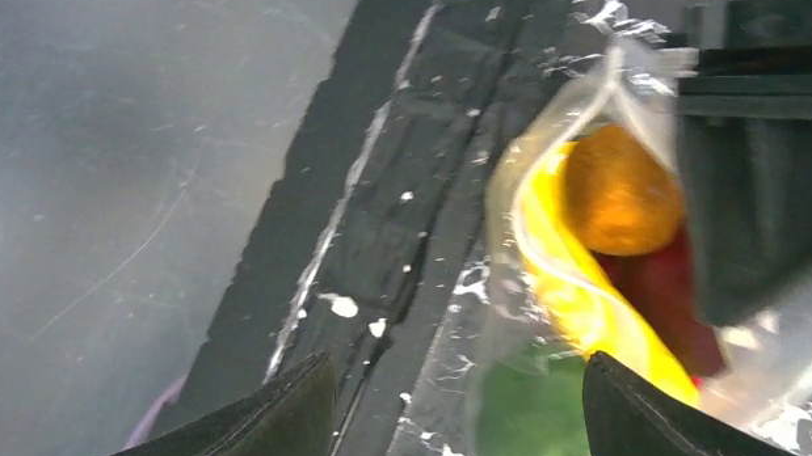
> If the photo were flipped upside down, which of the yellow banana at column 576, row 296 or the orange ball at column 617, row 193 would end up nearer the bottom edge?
the orange ball
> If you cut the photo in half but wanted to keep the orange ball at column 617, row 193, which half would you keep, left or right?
right
